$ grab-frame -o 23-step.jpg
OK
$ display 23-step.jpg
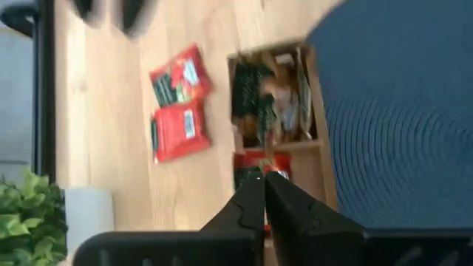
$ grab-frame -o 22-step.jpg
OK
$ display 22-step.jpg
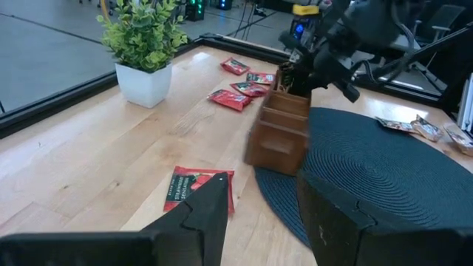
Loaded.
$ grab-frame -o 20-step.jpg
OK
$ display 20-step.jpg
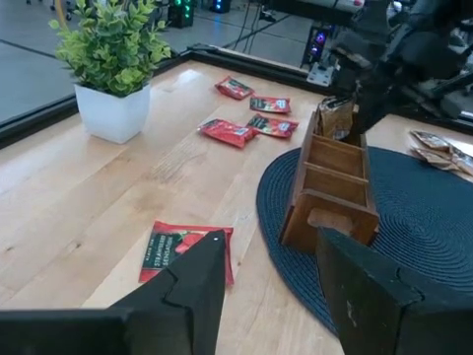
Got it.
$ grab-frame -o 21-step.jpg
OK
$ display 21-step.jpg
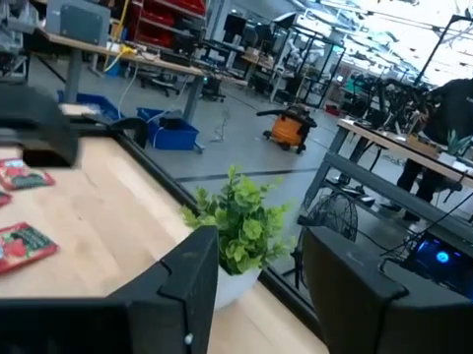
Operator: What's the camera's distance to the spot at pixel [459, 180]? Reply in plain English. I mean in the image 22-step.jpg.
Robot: In camera coordinates, the spot at pixel [459, 180] has a depth of 38.7 cm.
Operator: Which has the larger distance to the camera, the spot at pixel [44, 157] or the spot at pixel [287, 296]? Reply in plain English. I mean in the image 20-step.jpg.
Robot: Of the spot at pixel [44, 157] and the spot at pixel [287, 296], the more distant from the viewpoint is the spot at pixel [44, 157].
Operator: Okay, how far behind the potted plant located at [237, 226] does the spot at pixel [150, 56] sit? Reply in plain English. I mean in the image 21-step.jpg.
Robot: Seen from the camera, the spot at pixel [150, 56] lies further off than the potted plant located at [237, 226] by about 203.4 cm.
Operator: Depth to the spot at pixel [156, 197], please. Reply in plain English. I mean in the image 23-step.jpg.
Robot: From where the picture was taken, the spot at pixel [156, 197] is about 28.3 cm away.
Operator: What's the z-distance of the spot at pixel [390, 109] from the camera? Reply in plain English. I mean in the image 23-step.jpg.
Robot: The spot at pixel [390, 109] is at a depth of 21.3 cm.
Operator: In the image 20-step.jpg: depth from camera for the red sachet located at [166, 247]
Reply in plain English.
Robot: The red sachet located at [166, 247] has a depth from the camera of 28.4 cm.
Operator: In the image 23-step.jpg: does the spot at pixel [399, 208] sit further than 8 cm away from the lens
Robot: Yes.
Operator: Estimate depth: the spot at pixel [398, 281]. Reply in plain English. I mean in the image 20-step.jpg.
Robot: From the lens, the spot at pixel [398, 281] is about 6.6 cm away.
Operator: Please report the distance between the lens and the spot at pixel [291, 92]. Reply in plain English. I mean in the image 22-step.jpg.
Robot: Measured from the camera, the spot at pixel [291, 92] is 45.1 cm away.
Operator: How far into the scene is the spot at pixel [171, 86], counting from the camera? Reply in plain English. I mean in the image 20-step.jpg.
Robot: Measured from the camera, the spot at pixel [171, 86] is 59.9 cm away.
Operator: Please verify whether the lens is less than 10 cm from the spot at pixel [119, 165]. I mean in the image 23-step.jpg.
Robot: No.
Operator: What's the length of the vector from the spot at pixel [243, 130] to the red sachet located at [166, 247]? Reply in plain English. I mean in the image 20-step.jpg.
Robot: Between the spot at pixel [243, 130] and the red sachet located at [166, 247], the distance is 24.1 cm.
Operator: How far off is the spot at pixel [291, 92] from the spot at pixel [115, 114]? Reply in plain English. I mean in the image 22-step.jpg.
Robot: The estimated distance from the spot at pixel [291, 92] to the spot at pixel [115, 114] is 31.0 cm.
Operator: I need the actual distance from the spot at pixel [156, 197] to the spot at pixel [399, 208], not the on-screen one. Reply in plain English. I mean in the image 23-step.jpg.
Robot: The straight-line distance between the spot at pixel [156, 197] and the spot at pixel [399, 208] is 24.8 cm.
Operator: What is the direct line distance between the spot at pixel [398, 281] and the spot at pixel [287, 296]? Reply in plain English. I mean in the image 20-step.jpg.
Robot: The spot at pixel [287, 296] lies at a distance from the spot at pixel [398, 281] of about 21.4 cm.
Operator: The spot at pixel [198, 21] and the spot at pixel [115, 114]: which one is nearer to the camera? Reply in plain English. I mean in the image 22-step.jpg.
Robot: Of the spot at pixel [198, 21] and the spot at pixel [115, 114], the one in front from the camera's view is the spot at pixel [115, 114].
